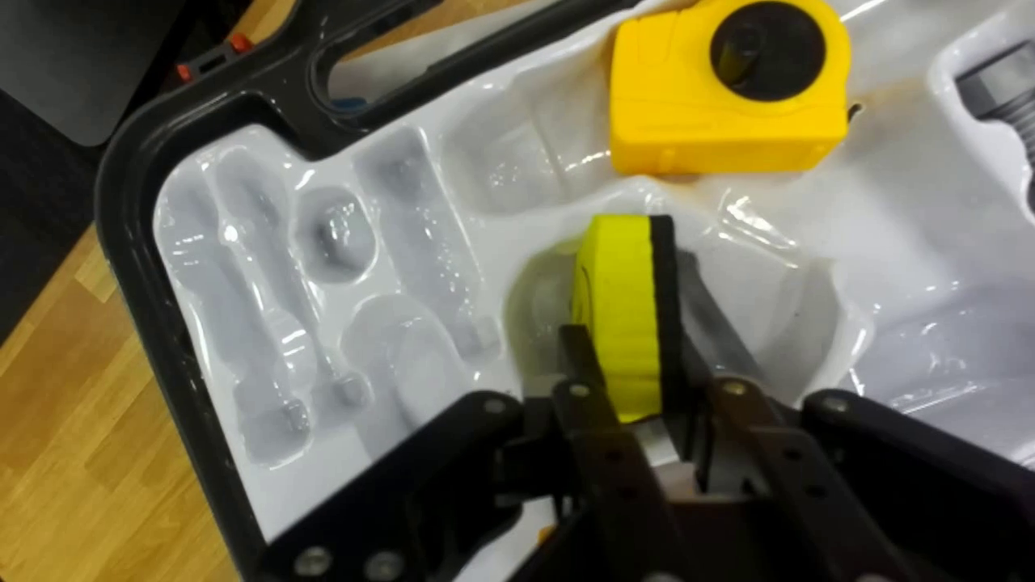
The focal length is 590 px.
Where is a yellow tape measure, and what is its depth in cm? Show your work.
Pixel: (728, 104)
Edges: (610, 89), (846, 85)
Size in pixels = √((846 - 610)² + (89 - 85)²) = 236 px
Physical size ≈ 6.1 cm
Depth = focal length · physical size / size in pixels = 590 · 6.1 / 236 = 15.2 cm
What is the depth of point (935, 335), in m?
0.177
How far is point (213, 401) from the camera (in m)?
0.185
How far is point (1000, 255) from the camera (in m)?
0.161
